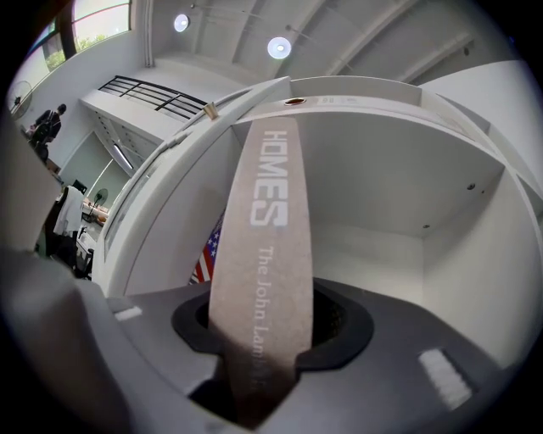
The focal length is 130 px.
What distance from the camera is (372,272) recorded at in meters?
0.214

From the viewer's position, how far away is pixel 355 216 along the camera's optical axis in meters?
0.230

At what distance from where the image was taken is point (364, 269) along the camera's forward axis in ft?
0.735

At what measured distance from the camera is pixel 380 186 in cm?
14.9

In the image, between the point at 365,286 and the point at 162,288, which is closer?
the point at 162,288

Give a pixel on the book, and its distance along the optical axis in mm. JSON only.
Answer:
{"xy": [265, 230], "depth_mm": 62}

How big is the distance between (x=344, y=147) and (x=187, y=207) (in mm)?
187

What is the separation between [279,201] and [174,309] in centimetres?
7.6

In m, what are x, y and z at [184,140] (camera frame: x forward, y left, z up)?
(0.144, 0.124, 0.104)

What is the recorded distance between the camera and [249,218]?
0.213 ft

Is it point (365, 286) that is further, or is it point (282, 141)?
point (365, 286)

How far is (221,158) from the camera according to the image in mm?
151

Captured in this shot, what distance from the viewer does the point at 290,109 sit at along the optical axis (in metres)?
0.123

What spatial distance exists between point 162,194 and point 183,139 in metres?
0.159

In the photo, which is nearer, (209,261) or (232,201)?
(232,201)

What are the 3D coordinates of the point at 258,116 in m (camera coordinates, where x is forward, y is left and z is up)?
(0.137, 0.018, 0.123)

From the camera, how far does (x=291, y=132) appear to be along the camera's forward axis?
96 mm
